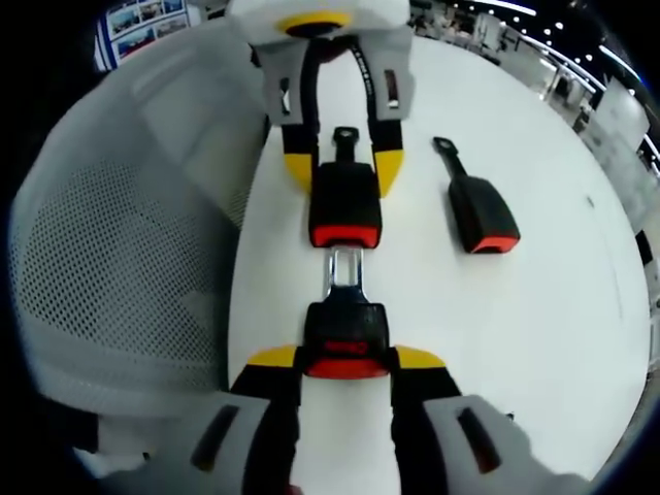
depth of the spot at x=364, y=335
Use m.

0.112 metres.

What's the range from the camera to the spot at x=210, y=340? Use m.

0.137 metres.

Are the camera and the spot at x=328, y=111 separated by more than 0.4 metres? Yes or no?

No.

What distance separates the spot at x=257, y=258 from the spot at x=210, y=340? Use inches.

3.0 inches.

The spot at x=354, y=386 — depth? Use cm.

12.1 centimetres.

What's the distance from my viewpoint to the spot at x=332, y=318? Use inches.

4.7 inches.

